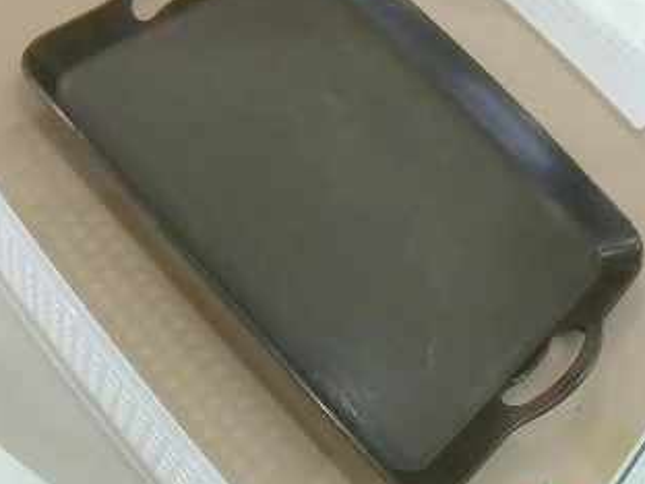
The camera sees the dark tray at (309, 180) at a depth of 50.1 cm.
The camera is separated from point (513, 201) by 54.5 cm.
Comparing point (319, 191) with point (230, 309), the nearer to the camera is point (230, 309).
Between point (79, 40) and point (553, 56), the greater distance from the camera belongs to point (553, 56).
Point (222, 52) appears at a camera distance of 53.0 cm.
